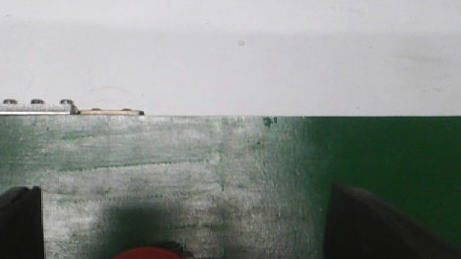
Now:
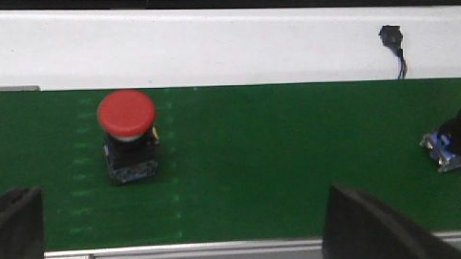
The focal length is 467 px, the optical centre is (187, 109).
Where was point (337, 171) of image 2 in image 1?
out of view
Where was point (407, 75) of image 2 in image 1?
out of view
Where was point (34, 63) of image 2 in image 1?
out of view
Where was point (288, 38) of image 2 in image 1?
out of view
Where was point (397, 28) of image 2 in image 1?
out of view
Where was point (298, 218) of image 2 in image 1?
out of view
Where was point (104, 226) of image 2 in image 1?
out of view
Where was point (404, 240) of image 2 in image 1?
on the gripper
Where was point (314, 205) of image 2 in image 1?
out of view
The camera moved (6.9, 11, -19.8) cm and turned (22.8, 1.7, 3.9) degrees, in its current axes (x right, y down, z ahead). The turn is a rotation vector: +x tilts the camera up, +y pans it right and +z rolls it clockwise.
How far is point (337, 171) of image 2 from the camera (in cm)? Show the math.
Same point in image 1: out of view, so can't triangulate
Estimated depth ≈ 37.2 cm
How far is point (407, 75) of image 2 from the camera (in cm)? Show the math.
Same point in image 1: out of view, so can't triangulate
Estimated depth ≈ 52.3 cm
